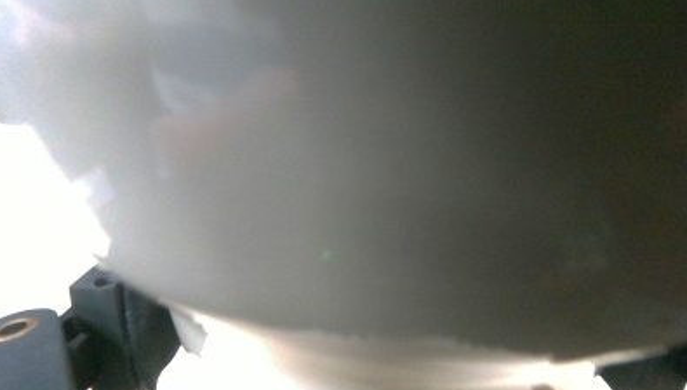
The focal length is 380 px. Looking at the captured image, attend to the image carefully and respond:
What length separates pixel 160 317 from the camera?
78mm

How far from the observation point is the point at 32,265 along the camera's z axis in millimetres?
243

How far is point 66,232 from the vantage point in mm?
272

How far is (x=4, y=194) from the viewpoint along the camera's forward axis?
1.018ft

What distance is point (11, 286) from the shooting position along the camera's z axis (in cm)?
22.7

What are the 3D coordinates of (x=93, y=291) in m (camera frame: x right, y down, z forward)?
(-0.048, 0.018, 0.070)

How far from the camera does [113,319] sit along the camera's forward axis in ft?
0.230

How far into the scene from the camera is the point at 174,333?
0.082 meters

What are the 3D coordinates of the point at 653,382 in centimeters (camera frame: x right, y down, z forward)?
(5.6, 3.4, 7.0)

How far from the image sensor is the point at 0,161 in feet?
1.175

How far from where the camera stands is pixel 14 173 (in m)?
0.339
